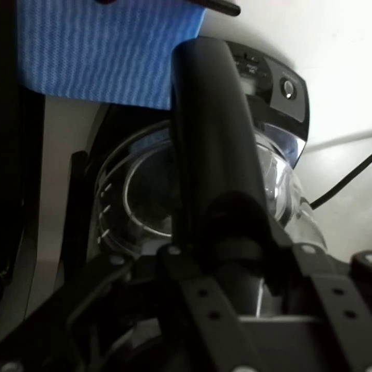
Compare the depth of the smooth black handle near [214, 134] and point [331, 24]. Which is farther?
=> point [331, 24]
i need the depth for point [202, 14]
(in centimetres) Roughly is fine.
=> 25 centimeters
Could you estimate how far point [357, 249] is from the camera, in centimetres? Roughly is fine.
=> 49 centimeters
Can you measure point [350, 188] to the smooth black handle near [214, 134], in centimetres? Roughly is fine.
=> 29 centimeters
